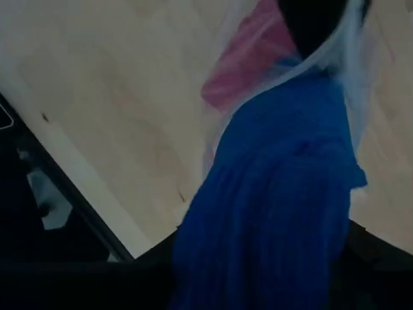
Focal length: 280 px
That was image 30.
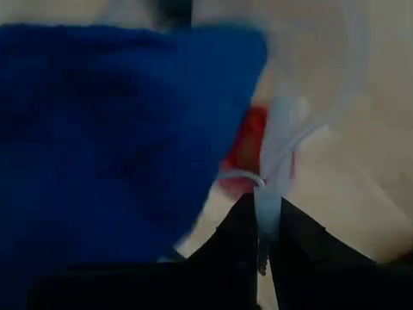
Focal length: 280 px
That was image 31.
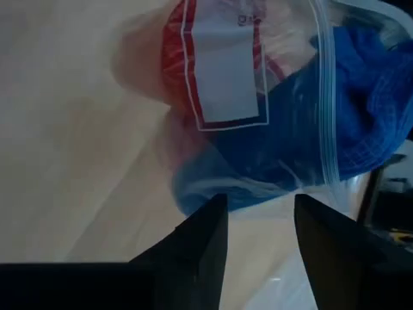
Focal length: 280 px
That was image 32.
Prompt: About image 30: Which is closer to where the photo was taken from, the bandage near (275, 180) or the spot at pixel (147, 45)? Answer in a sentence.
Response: The bandage near (275, 180) is closer.

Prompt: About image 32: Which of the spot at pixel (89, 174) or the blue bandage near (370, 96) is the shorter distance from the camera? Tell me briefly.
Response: The blue bandage near (370, 96), it seems.

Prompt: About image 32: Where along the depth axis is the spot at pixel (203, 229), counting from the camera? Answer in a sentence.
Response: It's roughly 73 mm from the lens.

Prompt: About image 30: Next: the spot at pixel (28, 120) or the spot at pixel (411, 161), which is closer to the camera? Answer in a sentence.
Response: I'd say the spot at pixel (411, 161).

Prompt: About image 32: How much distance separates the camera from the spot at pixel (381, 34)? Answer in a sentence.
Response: Its depth is about 103 mm.

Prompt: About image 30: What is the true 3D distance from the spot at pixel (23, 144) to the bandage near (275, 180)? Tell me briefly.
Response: About 299 mm, straight-line.

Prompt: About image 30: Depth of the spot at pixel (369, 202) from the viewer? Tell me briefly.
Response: Around 235 mm.

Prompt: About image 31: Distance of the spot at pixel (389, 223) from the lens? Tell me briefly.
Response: Maybe 289 mm.

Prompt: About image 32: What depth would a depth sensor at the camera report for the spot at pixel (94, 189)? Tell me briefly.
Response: Around 265 mm.

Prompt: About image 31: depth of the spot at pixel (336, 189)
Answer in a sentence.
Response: The spot at pixel (336, 189) sits about 289 mm away.

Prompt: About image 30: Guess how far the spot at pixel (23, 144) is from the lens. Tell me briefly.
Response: Estimated at 296 mm.

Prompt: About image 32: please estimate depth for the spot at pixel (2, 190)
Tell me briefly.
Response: Roughly 227 mm.

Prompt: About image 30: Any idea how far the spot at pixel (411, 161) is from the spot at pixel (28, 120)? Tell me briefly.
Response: About 353 mm, straight-line.

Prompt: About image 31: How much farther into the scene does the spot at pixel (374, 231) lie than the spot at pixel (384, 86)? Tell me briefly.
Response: Around 60 mm deeper.

